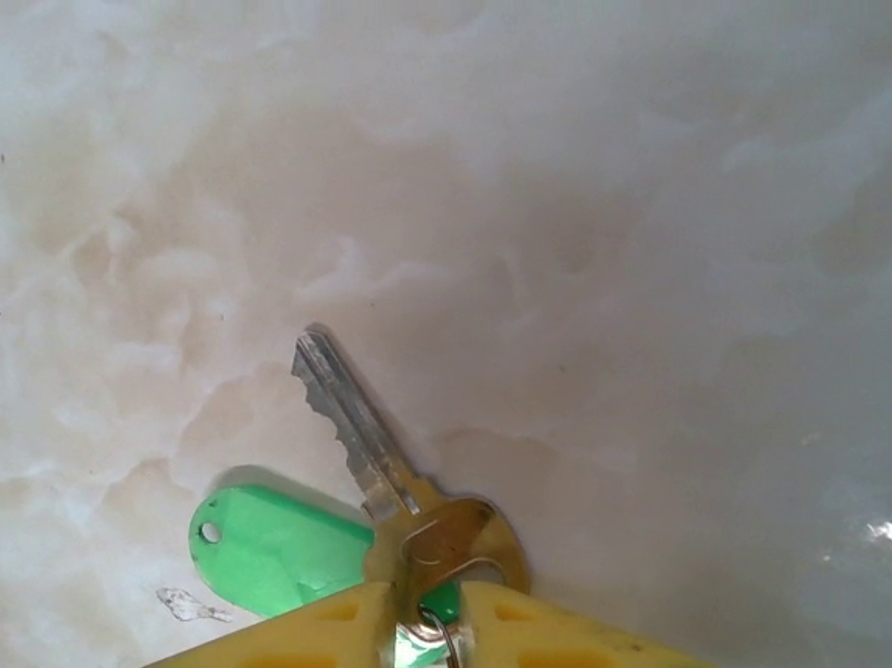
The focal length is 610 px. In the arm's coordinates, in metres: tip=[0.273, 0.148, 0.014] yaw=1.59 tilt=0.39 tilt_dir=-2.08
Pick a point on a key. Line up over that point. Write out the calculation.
Key: at (435, 536)
Spot straight below the gripper: (433, 601)
Error right in the picture: about 0.000 m
Error up in the picture: about 0.011 m
Picture right, in the arm's axes = (cos(yaw), sin(yaw)) = (cos(1.59), sin(1.59)) = (-0.019, 1.000)
Picture up, in the arm's axes = (-sin(yaw), cos(yaw)) = (-1.000, -0.019)
Move = error right * picture right + error up * picture up = 0.000 * (-0.019, 1.000) + 0.011 * (-1.000, -0.019) = (-0.011, 0.000) m
Goal = tip + move = (0.273, 0.148) + (-0.011, 0.000) = (0.262, 0.148) m
Length of the move = sqrt((-0.011)^2 + 0.000^2) = 0.011 m
Lined up before the move (within 0.02 m)? 0.011 < 0.02, so yes
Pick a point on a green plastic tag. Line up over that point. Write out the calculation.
Green plastic tag: at (271, 552)
Spot straight below the gripper: (433, 601)
Error right in the picture: about -0.030 m
Error up in the picture: about 0.003 m
Picture right, in the arm's axes = (cos(yaw), sin(yaw)) = (cos(1.59), sin(1.59)) = (-0.019, 1.000)
Picture up, in the arm's axes = (-sin(yaw), cos(yaw)) = (-1.000, -0.019)
Move = error right * picture right + error up * picture up = -0.030 * (-0.019, 1.000) + 0.003 * (-1.000, -0.019) = (-0.002, -0.030) m
Goal = tip + move = (0.273, 0.148) + (-0.002, -0.030) = (0.271, 0.118) m
Length of the move = sqrt((-0.002)^2 + (-0.030)^2) = 0.030 m
Lined up before the move (within 0.02 m)? 0.030 >= 0.02, so no
